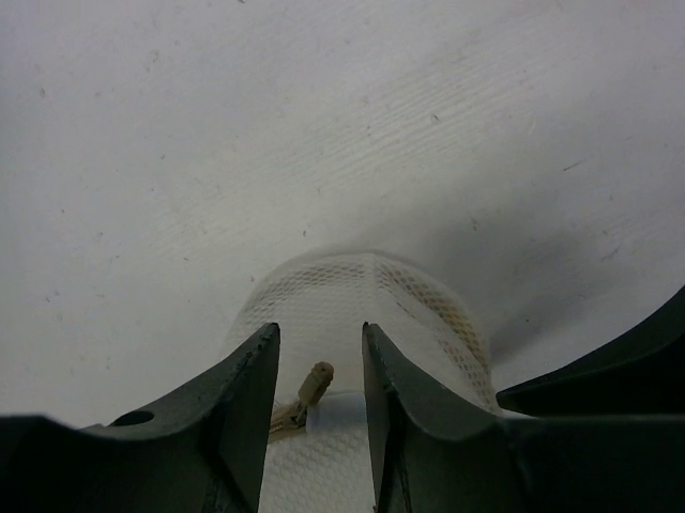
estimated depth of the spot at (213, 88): 24 centimetres
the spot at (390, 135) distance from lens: 24 centimetres
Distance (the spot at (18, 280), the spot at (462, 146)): 30 centimetres
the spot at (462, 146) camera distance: 24 centimetres
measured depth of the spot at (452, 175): 24 centimetres
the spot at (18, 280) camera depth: 27 centimetres
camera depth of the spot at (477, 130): 24 centimetres
